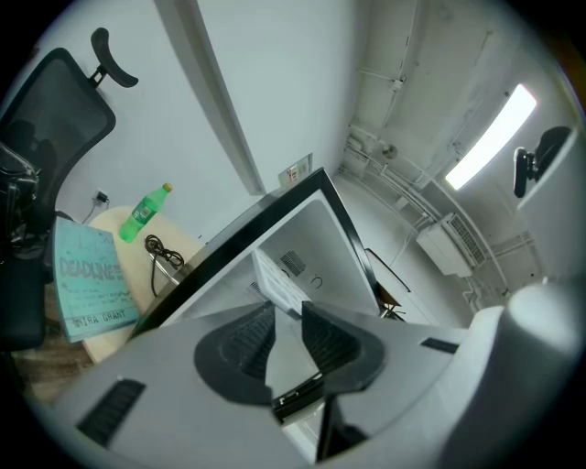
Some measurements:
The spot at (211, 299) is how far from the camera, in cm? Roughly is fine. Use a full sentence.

From the lens, the spot at (211, 299) is about 33 centimeters away.

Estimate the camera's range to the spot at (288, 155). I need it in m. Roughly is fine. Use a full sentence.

The depth of the spot at (288, 155) is 1.20 meters.

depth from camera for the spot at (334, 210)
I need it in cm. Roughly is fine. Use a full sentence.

The estimated depth of the spot at (334, 210) from the camera is 19 centimeters.

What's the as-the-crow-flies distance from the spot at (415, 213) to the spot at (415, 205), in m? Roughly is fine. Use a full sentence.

In the real scene, the spot at (415, 213) and the spot at (415, 205) are separated by 0.20 meters, point to point.

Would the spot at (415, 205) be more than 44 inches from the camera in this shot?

Yes.

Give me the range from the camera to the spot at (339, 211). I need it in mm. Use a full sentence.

The camera sees the spot at (339, 211) at a depth of 191 millimeters.

